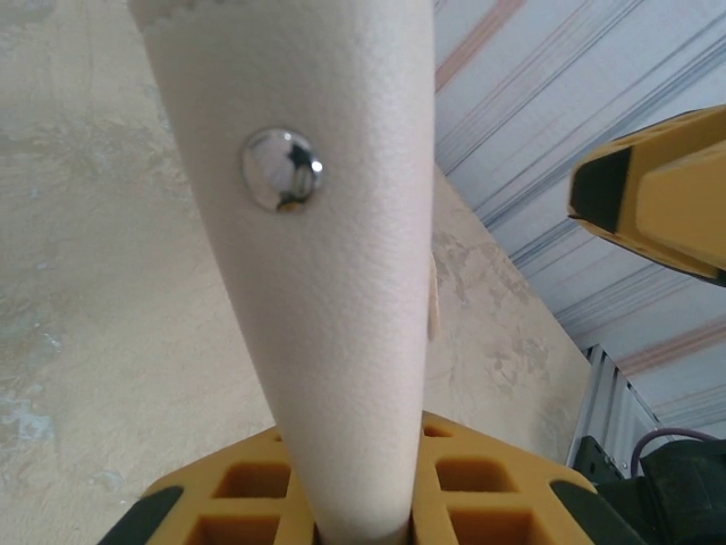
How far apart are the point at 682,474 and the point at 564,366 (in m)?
0.227

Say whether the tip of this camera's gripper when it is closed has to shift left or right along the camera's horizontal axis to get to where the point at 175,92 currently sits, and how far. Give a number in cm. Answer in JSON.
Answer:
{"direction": "left", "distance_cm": 1.6}

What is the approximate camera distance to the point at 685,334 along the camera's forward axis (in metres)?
0.616

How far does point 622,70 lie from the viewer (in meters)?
0.560

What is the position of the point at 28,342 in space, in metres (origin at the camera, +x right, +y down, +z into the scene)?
(-0.171, 0.038, 0.226)

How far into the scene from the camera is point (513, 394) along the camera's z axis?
0.470m

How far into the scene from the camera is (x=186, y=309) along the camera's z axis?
0.291 metres

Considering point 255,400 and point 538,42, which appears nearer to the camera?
point 255,400

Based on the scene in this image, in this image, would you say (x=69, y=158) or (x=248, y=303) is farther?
(x=69, y=158)

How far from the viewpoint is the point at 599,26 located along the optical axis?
559 mm

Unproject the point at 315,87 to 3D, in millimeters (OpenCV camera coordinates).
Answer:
(-3, -13, 32)

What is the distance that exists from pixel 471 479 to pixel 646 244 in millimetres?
109

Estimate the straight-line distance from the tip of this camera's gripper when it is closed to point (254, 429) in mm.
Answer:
206

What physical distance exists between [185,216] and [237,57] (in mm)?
322

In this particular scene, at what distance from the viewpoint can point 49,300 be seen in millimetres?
243

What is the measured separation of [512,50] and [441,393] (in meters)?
0.497

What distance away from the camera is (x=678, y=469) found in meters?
0.354

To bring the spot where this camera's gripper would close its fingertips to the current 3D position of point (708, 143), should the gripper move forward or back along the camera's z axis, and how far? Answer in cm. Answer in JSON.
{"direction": "forward", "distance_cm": 4.5}

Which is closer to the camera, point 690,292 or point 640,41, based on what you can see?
point 640,41

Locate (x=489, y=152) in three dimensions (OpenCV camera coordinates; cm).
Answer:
(20.2, -18.0, 68.0)

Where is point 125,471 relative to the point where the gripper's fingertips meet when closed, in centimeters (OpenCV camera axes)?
(-12.0, 6.9, 12.9)

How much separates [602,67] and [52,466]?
688mm

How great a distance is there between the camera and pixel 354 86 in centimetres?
3.3

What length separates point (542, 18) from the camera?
589 mm

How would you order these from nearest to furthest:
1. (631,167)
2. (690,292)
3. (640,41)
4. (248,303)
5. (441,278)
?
(248,303) → (631,167) → (441,278) → (640,41) → (690,292)

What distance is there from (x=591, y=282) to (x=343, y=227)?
0.716m

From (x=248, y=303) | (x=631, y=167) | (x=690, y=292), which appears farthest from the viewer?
(x=690, y=292)
